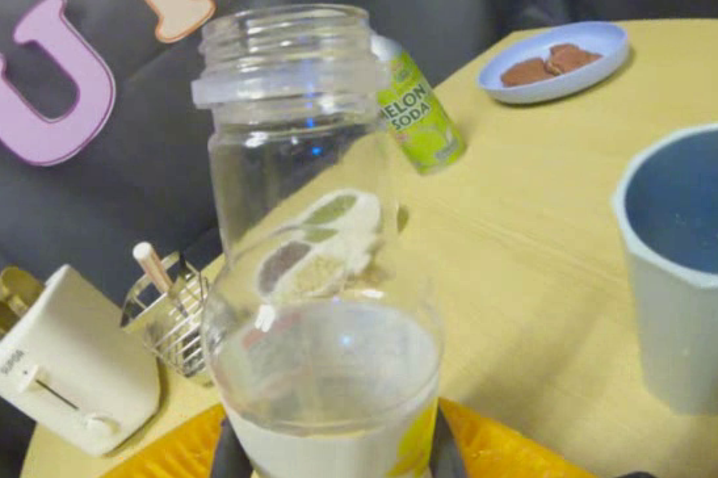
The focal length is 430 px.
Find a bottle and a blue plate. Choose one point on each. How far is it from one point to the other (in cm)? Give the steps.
Bottle: pixel (295, 75), depth: about 7.8 cm
Blue plate: pixel (599, 36), depth: about 44.3 cm
Gap across the image: about 44.1 cm
Depth gap = 44.3 - 7.8 = 36.5 cm
Total distance = sqrt(gap across the image^2 + depth gap^2) = sqrt(44.1^2 + 36.5^2) = 57.2 cm
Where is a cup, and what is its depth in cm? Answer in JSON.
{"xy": [324, 334], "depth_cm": 8.9}
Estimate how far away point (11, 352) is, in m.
0.275
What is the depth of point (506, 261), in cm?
28.5
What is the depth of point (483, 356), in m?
0.234
